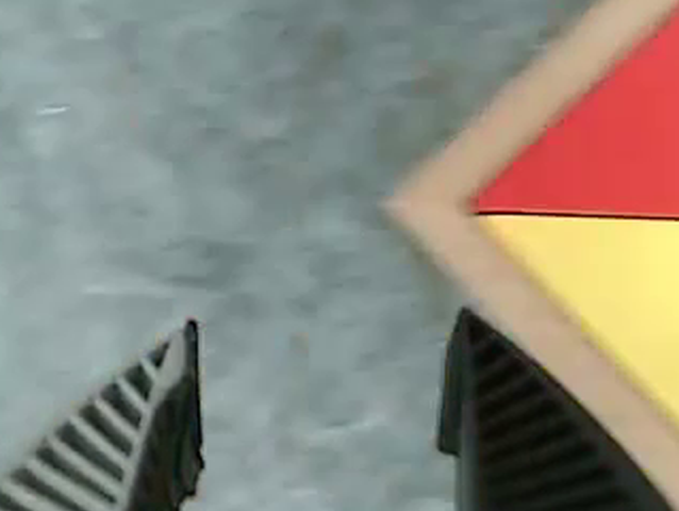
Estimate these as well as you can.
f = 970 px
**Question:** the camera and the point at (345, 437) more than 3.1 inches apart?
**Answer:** yes

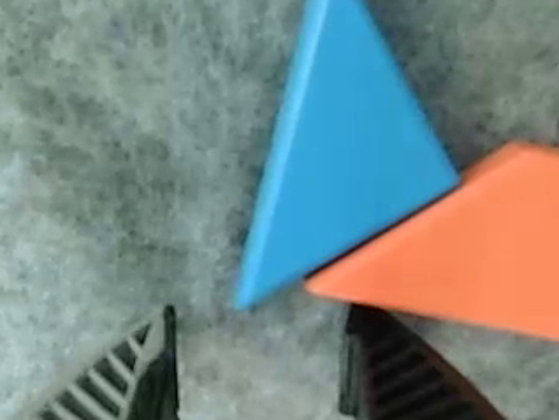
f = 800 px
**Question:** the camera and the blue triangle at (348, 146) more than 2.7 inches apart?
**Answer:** yes

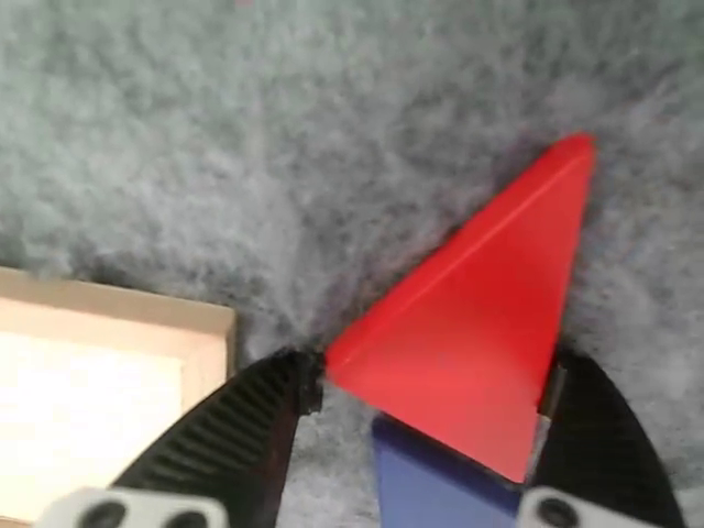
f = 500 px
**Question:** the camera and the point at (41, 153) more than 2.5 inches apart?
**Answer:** yes

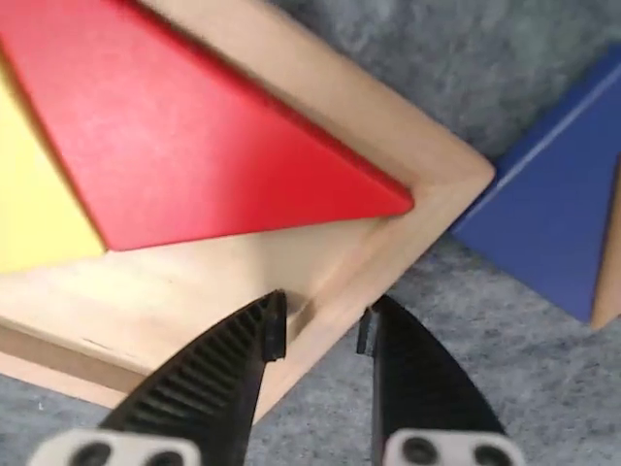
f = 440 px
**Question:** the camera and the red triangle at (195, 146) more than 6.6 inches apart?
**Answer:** no

